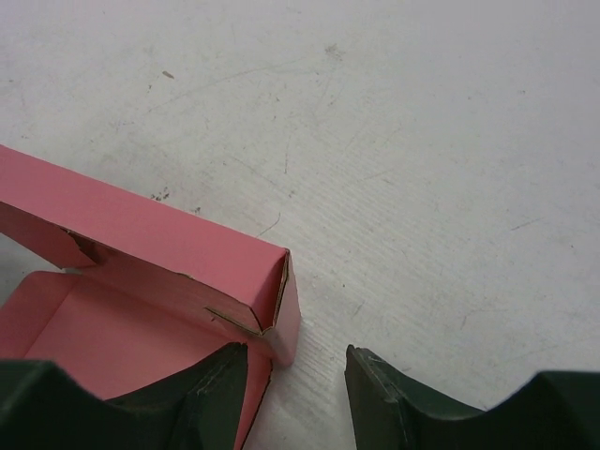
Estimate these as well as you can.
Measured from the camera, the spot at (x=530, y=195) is 21.2 centimetres away.
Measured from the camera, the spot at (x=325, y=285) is 19.2 centimetres away.
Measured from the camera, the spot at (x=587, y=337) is 17.2 centimetres away.
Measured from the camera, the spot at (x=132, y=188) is 22.9 centimetres away.
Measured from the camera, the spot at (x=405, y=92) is 25.8 centimetres away.
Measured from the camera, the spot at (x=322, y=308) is 18.5 centimetres away.
